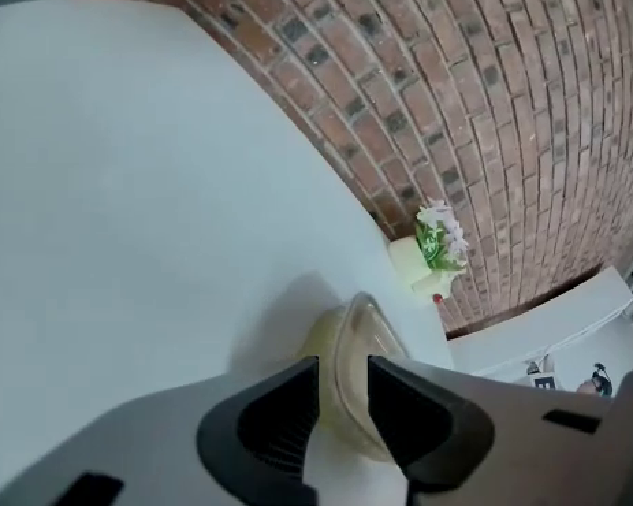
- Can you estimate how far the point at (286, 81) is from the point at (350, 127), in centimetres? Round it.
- about 15 cm
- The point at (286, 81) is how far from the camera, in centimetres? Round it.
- about 31 cm
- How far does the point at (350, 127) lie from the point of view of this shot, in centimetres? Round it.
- about 36 cm
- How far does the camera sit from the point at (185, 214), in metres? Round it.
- about 0.14 m
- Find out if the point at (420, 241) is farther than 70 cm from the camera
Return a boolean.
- false
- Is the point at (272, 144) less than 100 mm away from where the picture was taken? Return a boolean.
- false
